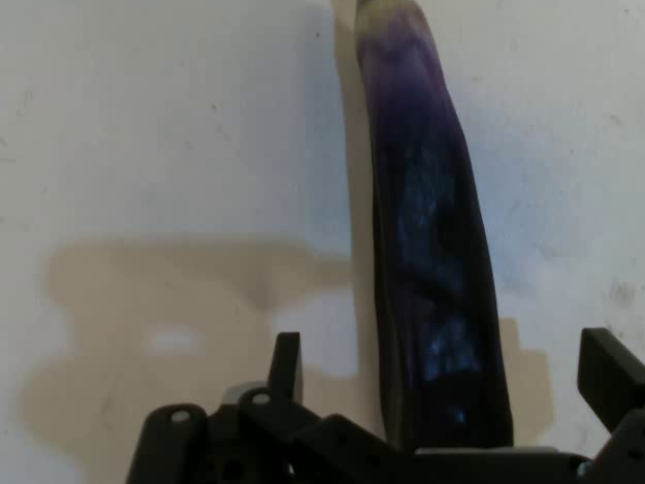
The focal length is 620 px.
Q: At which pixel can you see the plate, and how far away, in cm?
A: not in this picture
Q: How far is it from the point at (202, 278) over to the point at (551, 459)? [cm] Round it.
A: 15
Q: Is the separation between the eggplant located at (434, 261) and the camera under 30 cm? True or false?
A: true
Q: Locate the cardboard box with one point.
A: no cardboard box visible
